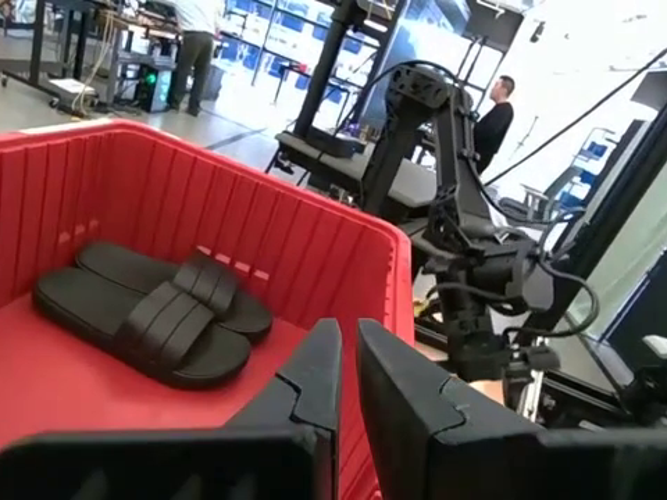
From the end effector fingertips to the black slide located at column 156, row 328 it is 0.43 m.
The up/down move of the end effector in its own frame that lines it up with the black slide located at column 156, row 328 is 0.19 m down.
